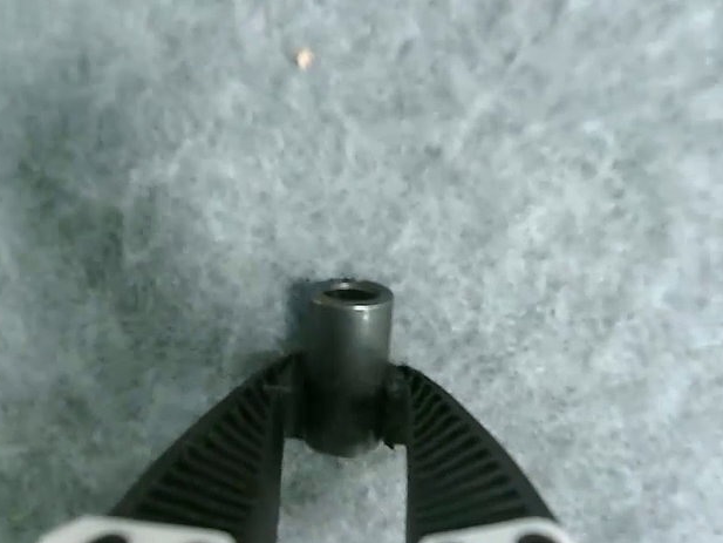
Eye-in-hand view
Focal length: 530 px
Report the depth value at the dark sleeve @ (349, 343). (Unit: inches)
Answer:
4.0 inches
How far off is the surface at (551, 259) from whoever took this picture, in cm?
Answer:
10.5 centimetres
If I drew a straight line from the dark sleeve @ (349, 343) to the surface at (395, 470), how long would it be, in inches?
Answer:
1.6 inches
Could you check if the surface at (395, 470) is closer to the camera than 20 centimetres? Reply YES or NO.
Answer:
YES
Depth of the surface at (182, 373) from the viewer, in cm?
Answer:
12.6 centimetres
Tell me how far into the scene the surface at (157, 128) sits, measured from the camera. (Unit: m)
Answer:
0.110 metres
